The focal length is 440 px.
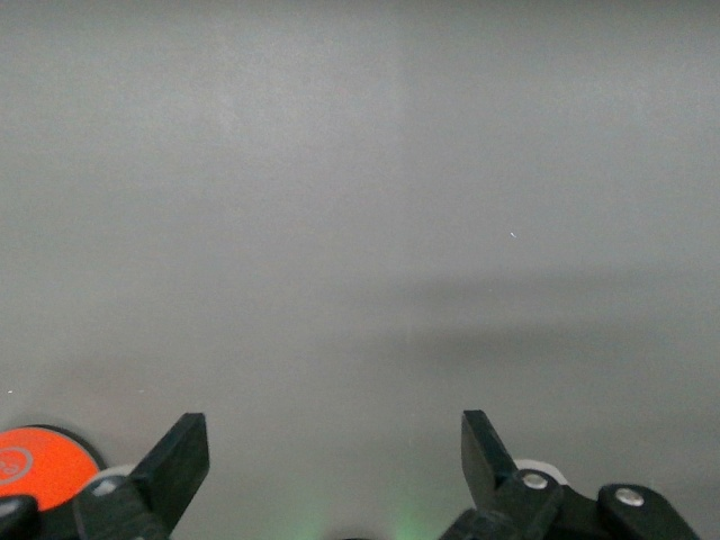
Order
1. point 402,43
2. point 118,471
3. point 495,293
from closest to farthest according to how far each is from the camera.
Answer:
1. point 118,471
2. point 402,43
3. point 495,293

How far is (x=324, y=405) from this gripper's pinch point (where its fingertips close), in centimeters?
45.6

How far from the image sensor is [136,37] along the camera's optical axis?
50.1cm

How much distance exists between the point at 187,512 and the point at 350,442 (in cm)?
26.8

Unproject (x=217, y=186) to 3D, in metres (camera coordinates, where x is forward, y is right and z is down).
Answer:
(0.538, -0.180, -0.110)

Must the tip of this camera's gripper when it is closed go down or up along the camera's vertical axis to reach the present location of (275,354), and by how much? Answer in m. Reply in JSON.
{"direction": "down", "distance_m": 0.045}

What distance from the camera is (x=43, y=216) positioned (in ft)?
1.783

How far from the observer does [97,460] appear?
2.016 ft

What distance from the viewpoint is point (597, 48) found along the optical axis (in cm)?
50.6

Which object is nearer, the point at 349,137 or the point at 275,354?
the point at 349,137

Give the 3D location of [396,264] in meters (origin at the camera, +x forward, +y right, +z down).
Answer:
(0.561, 0.042, -0.013)

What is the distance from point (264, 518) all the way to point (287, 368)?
0.243 m

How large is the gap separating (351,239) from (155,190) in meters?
0.250

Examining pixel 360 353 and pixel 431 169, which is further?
pixel 360 353

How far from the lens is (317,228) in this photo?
550mm

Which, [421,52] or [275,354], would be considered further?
[275,354]

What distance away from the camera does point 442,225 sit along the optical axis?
1.806ft

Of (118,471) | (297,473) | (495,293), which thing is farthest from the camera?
(297,473)

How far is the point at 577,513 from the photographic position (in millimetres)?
101

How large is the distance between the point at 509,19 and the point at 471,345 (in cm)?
40.0

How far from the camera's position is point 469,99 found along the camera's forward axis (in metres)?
0.518

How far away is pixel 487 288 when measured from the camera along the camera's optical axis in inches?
22.37

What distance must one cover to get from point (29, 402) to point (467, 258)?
626 millimetres

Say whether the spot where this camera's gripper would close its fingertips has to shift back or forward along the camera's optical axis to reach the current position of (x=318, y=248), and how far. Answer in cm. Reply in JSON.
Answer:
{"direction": "forward", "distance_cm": 39.1}

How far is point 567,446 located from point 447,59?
0.545m

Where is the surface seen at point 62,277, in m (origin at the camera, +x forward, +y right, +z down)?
(0.560, -0.390, 0.003)

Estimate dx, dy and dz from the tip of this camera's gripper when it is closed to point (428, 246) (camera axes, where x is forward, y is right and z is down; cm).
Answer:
(39.2, 9.2, -9.8)
